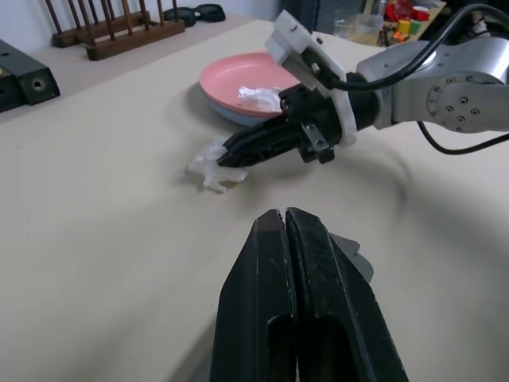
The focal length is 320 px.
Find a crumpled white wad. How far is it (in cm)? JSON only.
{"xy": [213, 166], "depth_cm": 28.6}
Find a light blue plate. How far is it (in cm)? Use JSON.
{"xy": [230, 114], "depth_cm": 35.6}
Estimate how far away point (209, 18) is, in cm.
68.3
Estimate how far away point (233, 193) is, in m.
0.288
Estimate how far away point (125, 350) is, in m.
0.185
